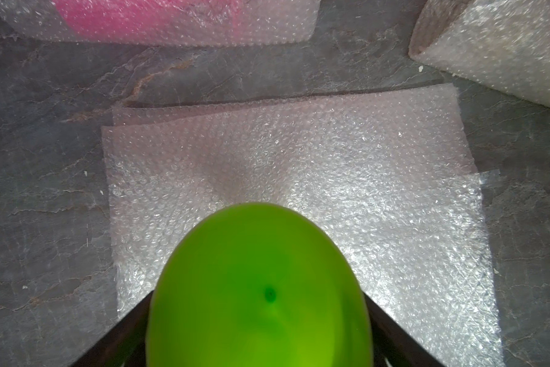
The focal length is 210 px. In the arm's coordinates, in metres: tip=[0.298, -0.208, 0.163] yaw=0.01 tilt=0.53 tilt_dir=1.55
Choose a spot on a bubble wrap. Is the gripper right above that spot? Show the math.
Bubble wrap: at (483, 40)
Going straight down, the gripper lands at: (252, 235)
Offset right in the picture ≈ 0.227 m
Offset up in the picture ≈ 0.184 m
Picture right, in the arm's axes = (cos(yaw), sin(yaw)) = (cos(0.01), sin(0.01)) = (1.000, 0.010)
Picture up, in the arm's axes = (-sin(yaw), cos(yaw)) = (-0.010, 1.000)
Move = offset right × picture right + offset up × picture up = 0.227 × (1.000, 0.010) + 0.184 × (-0.010, 1.000) = (0.225, 0.186) m
Goal = tip + move = (0.298, -0.208) + (0.225, 0.186) = (0.523, -0.022) m
Distance to move = √(0.225² + 0.186²) = 0.292 m
Lined up (within 0.02 m)? 0.292 ≥ 0.02, so no
